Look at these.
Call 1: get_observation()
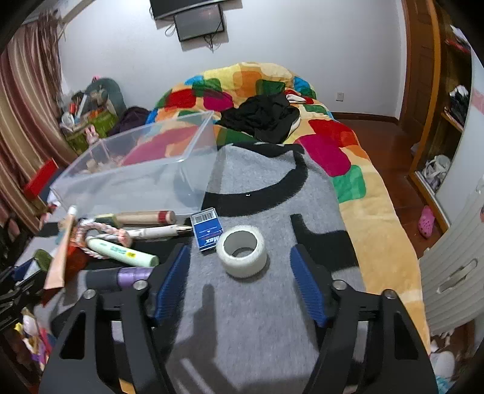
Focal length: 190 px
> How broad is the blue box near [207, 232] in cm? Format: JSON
{"value_cm": 2.8}
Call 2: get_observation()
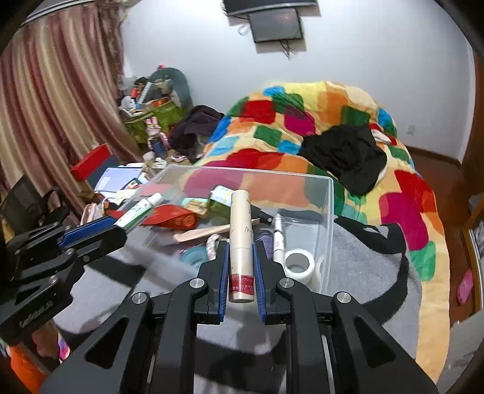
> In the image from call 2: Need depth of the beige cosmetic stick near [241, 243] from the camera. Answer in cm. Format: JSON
{"value_cm": 11.5}
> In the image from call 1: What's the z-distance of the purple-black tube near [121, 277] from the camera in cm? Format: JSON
{"value_cm": 12.3}
